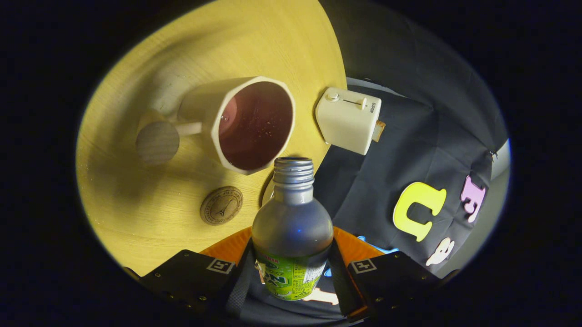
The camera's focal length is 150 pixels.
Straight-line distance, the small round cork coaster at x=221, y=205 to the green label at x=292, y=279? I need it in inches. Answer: 6.8 in
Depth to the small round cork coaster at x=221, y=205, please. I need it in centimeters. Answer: 21.4 cm
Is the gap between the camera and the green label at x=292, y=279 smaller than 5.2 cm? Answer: no
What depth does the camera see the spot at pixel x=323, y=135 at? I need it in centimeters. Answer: 46.1 cm
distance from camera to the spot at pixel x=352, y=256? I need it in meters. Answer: 0.080 m
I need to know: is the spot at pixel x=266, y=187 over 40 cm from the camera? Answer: no
